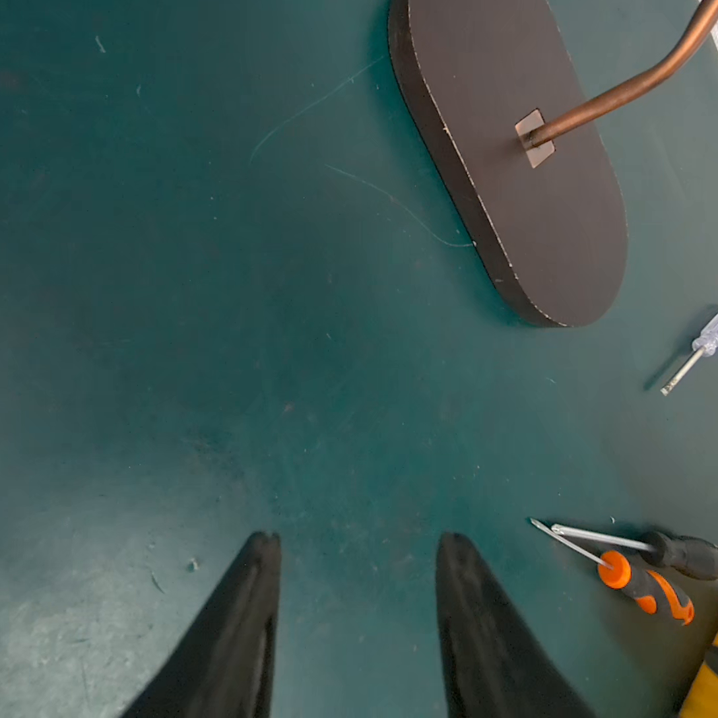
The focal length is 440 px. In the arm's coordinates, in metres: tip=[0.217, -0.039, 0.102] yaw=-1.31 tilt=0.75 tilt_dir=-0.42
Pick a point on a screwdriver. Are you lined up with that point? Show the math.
Screwdriver: at (637, 581)
Spot straight below the gripper: (240, 467)
Gap right in the picture ≈ 0.249 m
Gap up in the picture ≈ -0.092 m
Picture right, in the arm's axes = (cos(yaw), sin(yaw)) = (cos(-1.31), sin(-1.31)) = (0.258, -0.966)
Picture up, in the arm's axes = (-sin(yaw), cos(yaw)) = (0.966, 0.258)
Move = gap right × picture right + gap up × picture up = 0.249 × (0.258, -0.966) + (-0.092) × (0.966, 0.258) = (-0.025, -0.264) m
Goal = tip + move = (0.217, -0.039) + (-0.025, -0.264) = (0.192, -0.303) m
Distance to move = √((-0.025)² + (-0.264)²) = 0.265 m
Lined up (within 0.02 m)? 0.265 ≥ 0.02, so no
